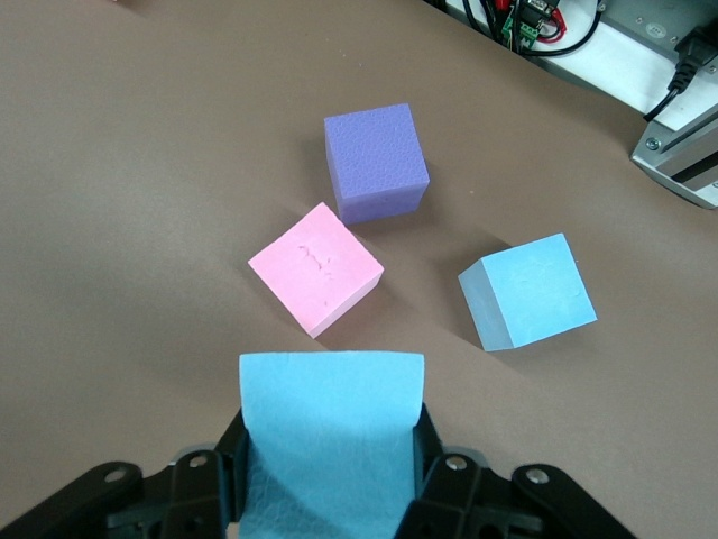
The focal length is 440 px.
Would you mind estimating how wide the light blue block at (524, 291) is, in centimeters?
8

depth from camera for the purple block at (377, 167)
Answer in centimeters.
29

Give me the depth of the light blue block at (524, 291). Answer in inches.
11

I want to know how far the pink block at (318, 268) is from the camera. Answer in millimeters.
274

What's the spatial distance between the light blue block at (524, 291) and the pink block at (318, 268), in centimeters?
13

